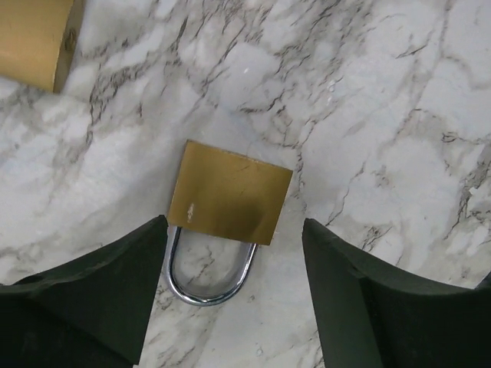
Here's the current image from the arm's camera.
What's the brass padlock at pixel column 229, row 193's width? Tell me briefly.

Around 6.3 centimetres across.

